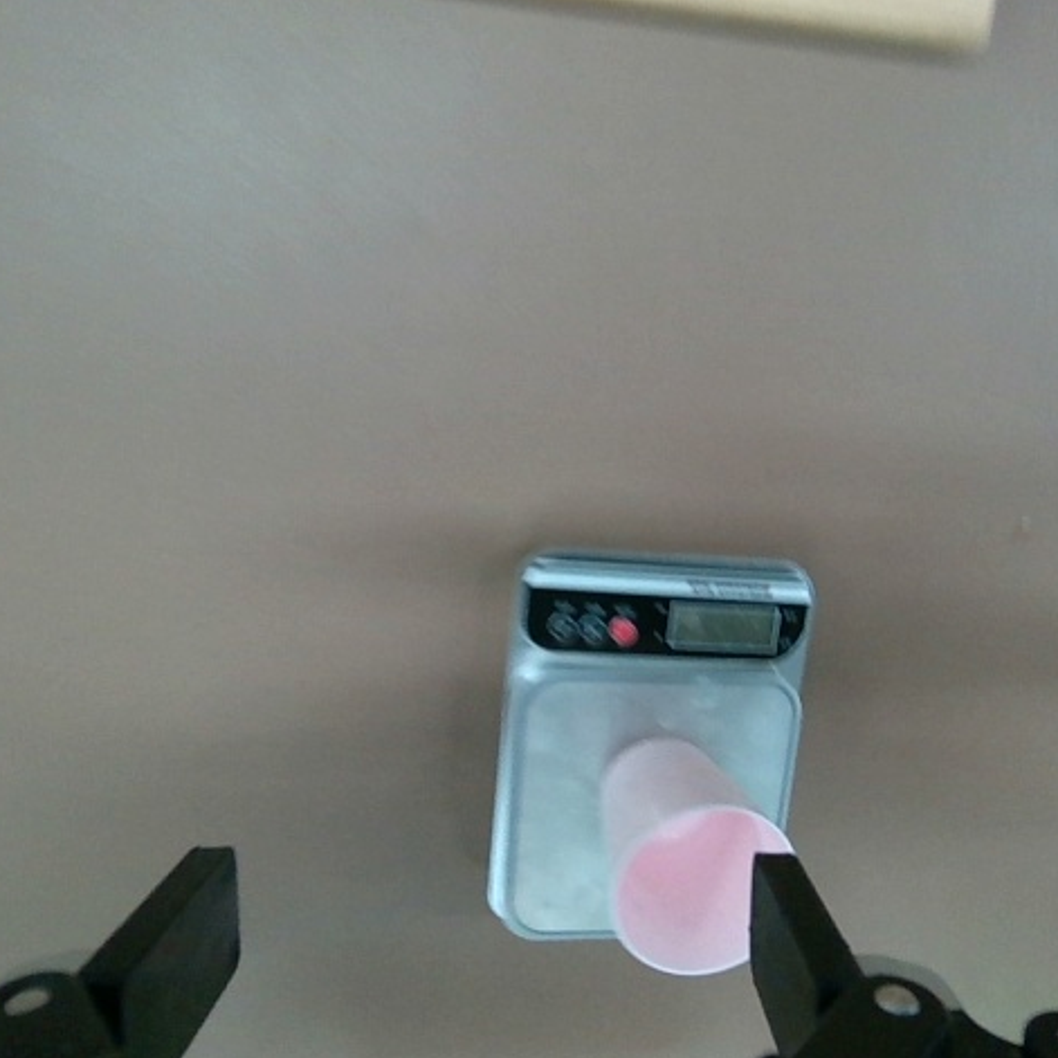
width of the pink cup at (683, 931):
72mm.
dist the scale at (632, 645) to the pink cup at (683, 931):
122mm.
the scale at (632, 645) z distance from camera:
403mm.
